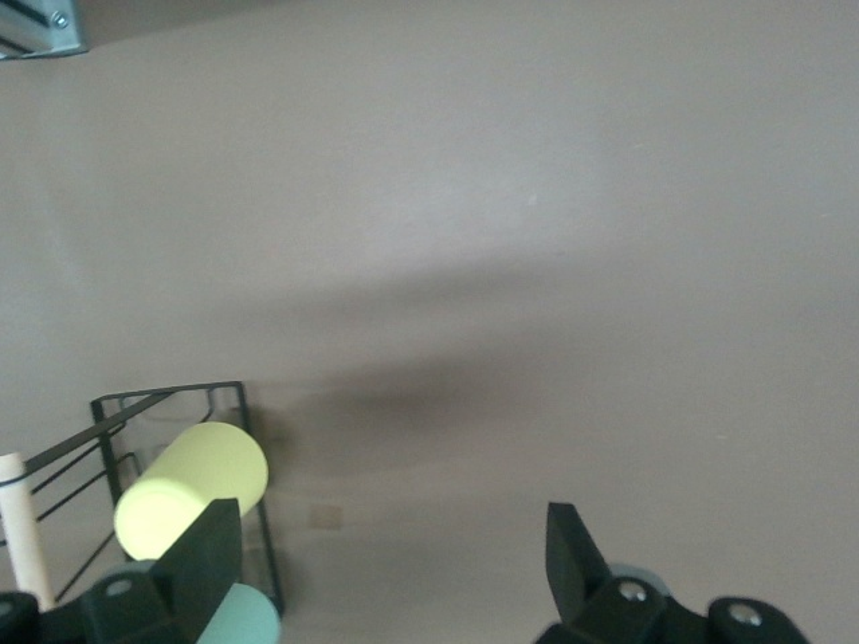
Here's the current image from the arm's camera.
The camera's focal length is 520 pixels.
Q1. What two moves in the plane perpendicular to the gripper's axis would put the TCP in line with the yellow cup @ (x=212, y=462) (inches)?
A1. 5.4in left / 2.2in down.

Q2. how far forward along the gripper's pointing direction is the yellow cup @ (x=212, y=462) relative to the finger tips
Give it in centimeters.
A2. Approx. 18.4cm.

